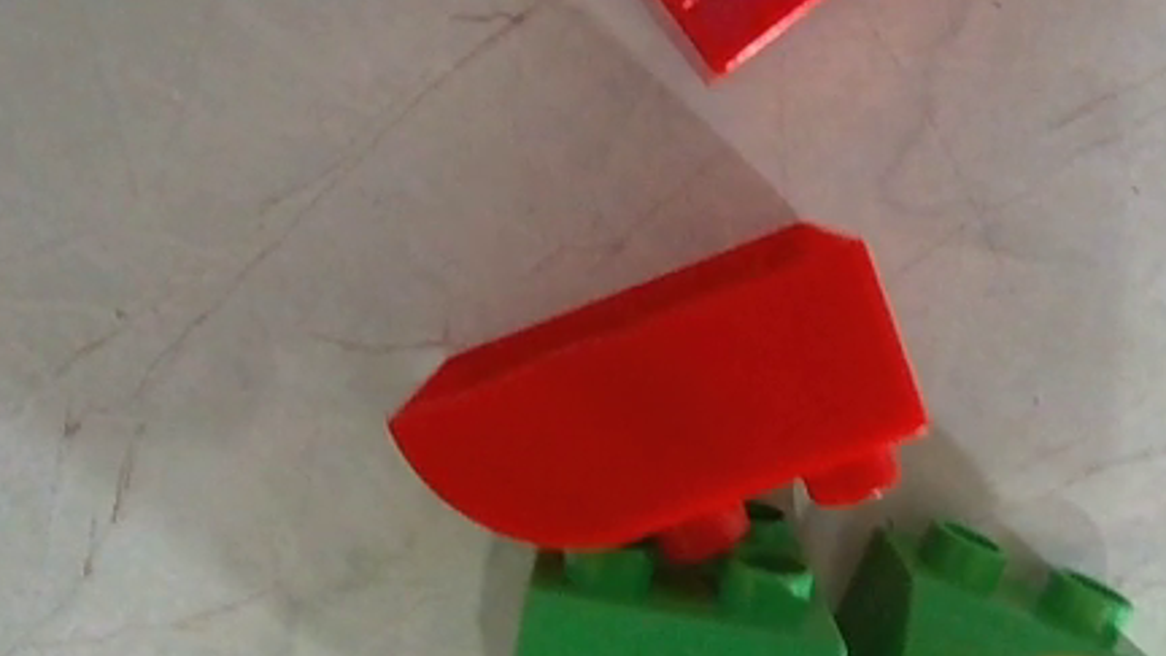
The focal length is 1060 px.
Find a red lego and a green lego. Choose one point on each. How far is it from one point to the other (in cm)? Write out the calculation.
Red lego: pixel (614, 425), depth ≈ 9.9 cm
Green lego: pixel (943, 633), depth ≈ 11.2 cm
Difference across the image ≈ 4.2 cm
Depth difference = 11.2 - 9.9 = 1.3 cm
Total distance = √(difference across the image² + depth difference²) = √(4.2² + 1.3²) = 4.4 cm
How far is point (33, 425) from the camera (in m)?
0.134
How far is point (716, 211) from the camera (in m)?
0.127
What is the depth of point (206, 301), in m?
0.131
